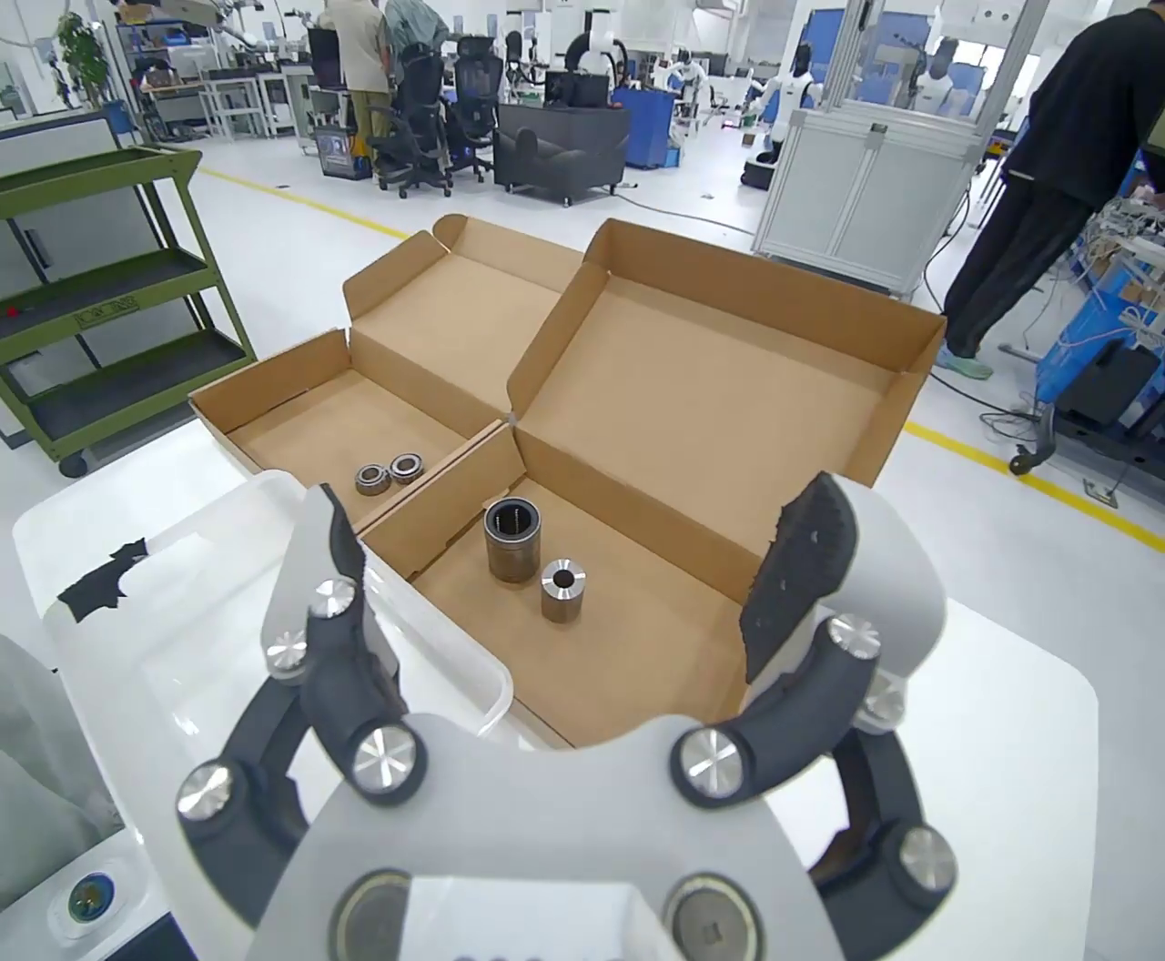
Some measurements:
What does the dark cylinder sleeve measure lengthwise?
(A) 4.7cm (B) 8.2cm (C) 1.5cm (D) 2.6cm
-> B
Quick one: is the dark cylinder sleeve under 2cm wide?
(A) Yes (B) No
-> B
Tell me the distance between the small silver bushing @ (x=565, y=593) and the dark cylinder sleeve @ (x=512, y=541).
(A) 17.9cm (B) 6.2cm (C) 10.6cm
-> B
